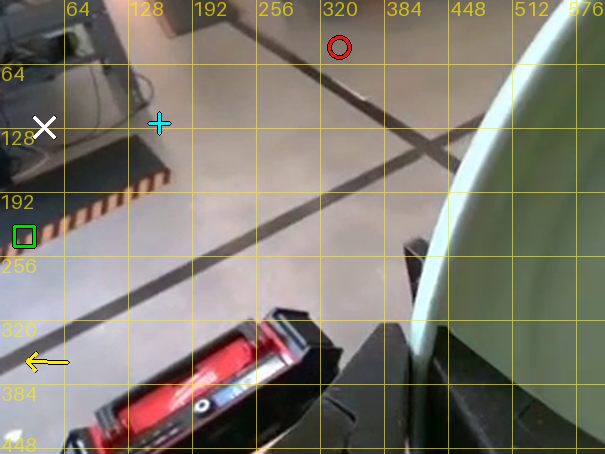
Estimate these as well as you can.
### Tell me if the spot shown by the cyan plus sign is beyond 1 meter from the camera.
yes

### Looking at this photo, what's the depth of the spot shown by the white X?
3.02 meters

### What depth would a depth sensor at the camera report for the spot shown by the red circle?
3.19 meters

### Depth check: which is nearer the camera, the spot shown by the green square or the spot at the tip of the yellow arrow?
the spot at the tip of the yellow arrow

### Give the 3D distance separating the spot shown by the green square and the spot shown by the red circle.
1.82 meters

